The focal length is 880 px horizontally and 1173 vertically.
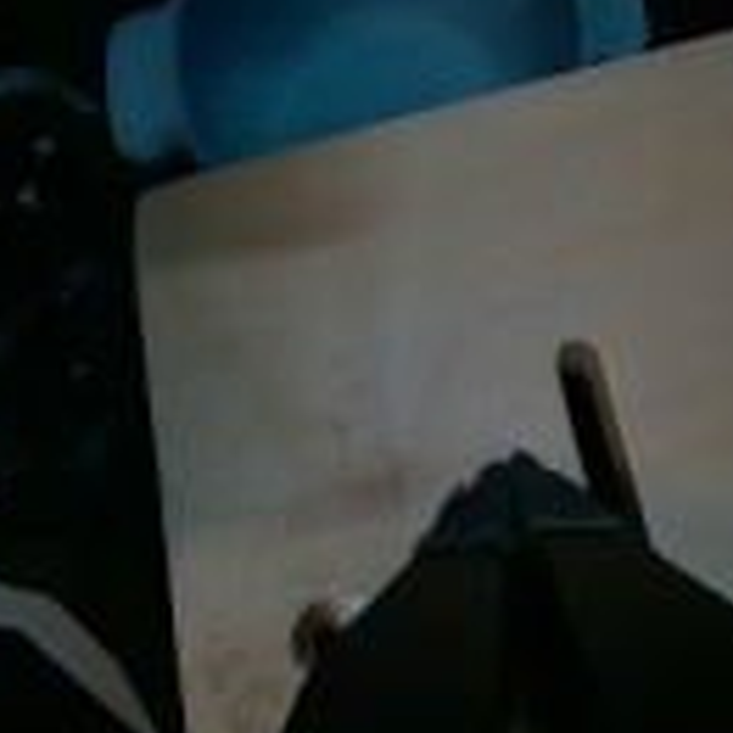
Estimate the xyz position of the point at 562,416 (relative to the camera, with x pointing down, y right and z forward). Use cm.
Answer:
(0.6, 3.3, 14.3)

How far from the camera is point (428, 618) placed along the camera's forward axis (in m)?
0.095

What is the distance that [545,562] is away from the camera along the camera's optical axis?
0.348 feet

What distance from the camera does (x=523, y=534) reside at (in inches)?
4.67

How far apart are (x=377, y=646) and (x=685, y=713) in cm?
3.1

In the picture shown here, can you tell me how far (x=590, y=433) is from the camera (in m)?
0.150

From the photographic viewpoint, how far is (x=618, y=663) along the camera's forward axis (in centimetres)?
8.4

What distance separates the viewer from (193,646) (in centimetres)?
13.5

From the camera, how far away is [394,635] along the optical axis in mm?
92

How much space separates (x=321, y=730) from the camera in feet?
0.259

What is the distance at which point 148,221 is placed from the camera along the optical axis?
15.5 cm

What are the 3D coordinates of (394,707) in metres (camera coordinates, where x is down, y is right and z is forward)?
(0.024, 0.003, 0.081)

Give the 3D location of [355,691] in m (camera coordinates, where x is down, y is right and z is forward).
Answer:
(0.023, -0.001, 0.084)

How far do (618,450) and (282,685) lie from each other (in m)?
0.061

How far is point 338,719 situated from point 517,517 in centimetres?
4.7
